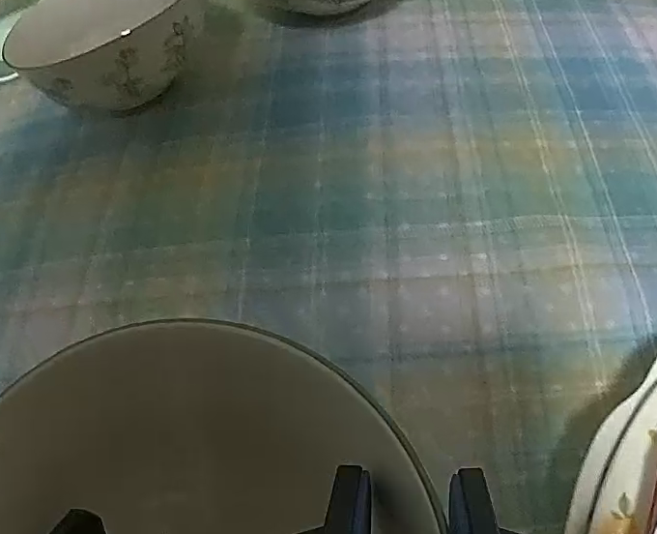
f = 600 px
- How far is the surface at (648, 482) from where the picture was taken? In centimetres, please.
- Approximately 13.5 centimetres.
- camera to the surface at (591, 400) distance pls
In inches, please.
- Approximately 7.7 inches.
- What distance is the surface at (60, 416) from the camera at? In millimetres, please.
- Approximately 138 millimetres.
